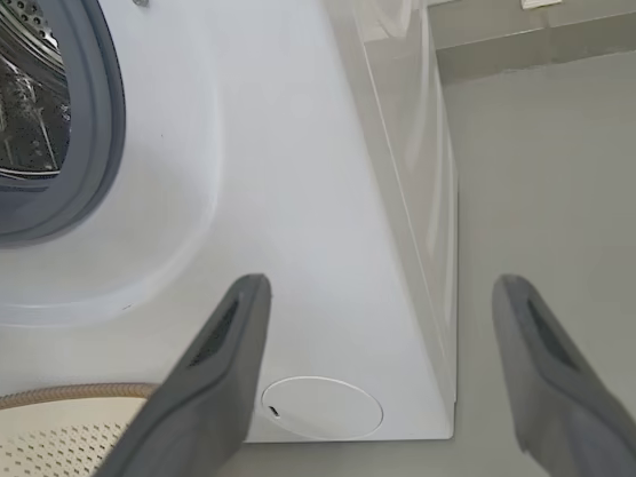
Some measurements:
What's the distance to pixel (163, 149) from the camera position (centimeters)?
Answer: 35.7
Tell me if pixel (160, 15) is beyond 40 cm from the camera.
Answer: no
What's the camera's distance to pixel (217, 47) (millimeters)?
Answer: 281
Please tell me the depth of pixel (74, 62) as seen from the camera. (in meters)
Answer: 0.318
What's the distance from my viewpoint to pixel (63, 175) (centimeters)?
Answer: 38.0
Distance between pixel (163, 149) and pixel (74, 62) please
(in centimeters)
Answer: 7.0
